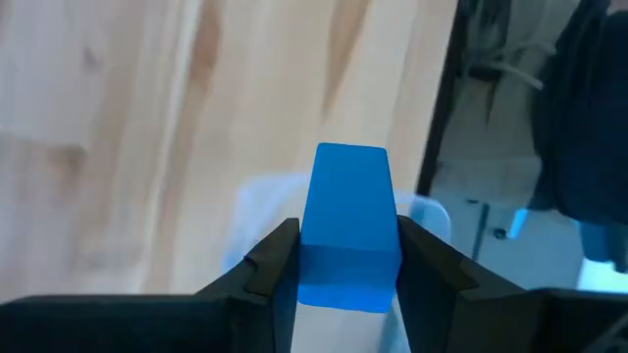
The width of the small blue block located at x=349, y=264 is 2.9 cm.
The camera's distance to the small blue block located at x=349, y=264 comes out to 9.1 cm.
